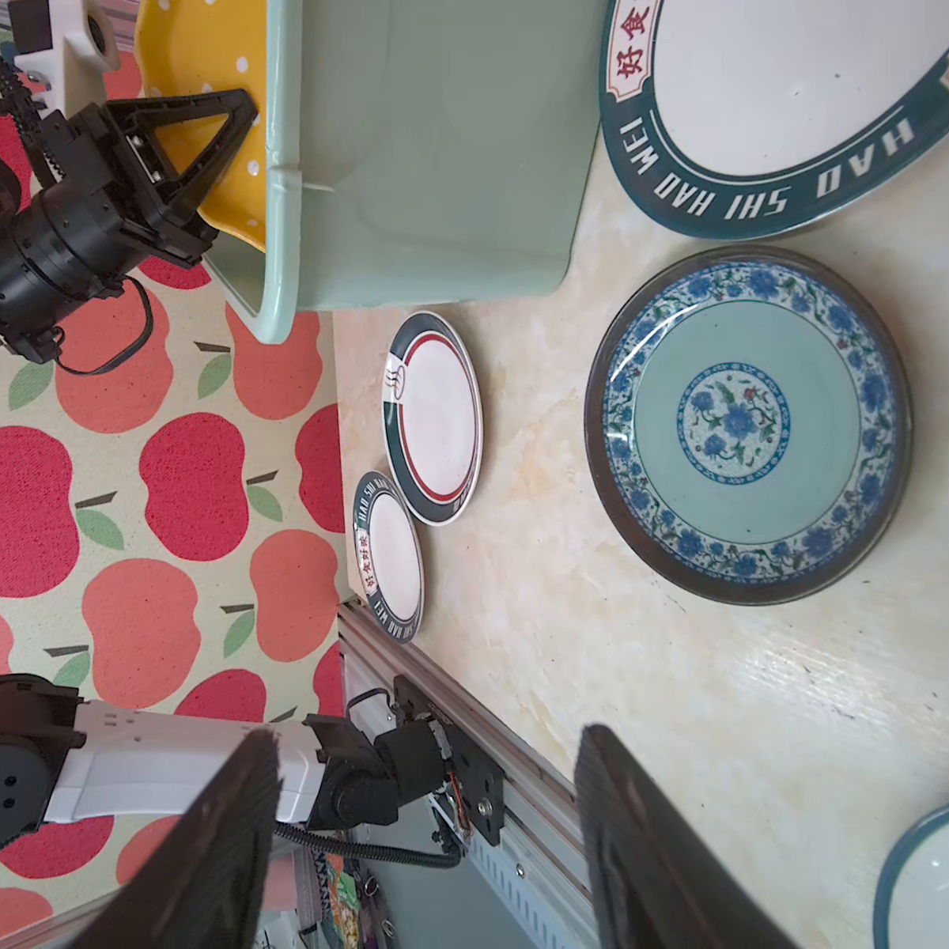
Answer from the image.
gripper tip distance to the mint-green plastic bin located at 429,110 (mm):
247
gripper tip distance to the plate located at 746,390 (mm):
223
